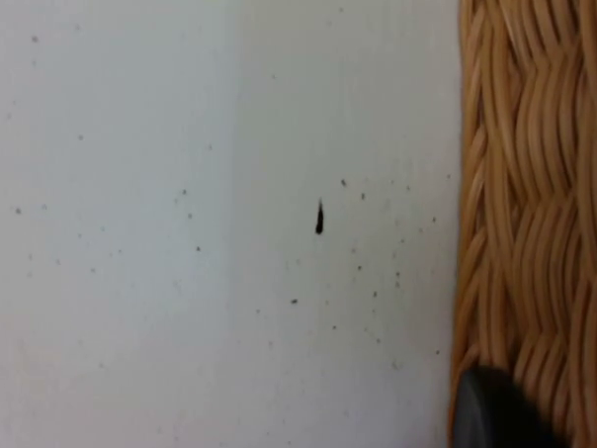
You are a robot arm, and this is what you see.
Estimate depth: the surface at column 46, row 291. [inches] 3.9 inches
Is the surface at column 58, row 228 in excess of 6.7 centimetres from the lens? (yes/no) Yes
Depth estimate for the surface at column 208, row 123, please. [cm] 11.5 centimetres
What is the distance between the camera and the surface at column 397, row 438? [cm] 13.3 centimetres
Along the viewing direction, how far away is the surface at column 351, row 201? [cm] 13.1 centimetres
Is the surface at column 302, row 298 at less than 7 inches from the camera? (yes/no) Yes
